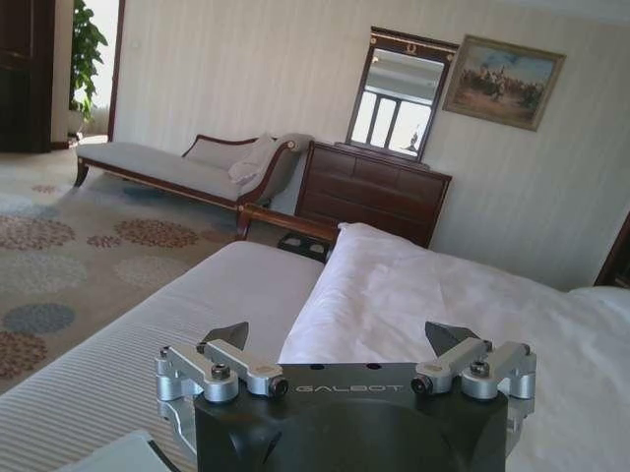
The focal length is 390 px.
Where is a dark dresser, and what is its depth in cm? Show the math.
Location: (352, 184)
Edges: (303, 175), (440, 210)
Size in pixels = sqrt((440 - 303)^2 + (210 - 175)^2) = 141 px
Real size ≈ 113.8 cm
Depth = focal length * real size / size in pixels = 390 * 113.8 / 141 = 314.8 cm
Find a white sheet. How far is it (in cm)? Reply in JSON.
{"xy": [381, 285], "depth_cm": 113.9}
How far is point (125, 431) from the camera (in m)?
0.66
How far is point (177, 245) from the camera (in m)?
2.65
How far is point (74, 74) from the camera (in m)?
4.72
